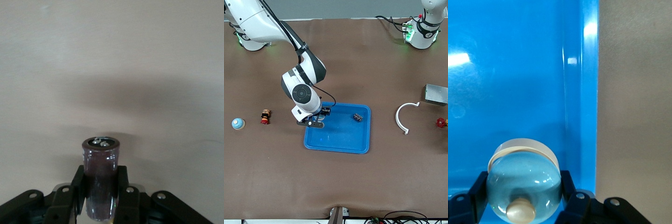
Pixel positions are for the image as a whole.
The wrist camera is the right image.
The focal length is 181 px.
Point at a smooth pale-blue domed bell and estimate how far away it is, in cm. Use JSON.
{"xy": [523, 183], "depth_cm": 12.1}
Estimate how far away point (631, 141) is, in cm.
19.7
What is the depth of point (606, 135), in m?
0.196
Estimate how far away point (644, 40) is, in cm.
16.9
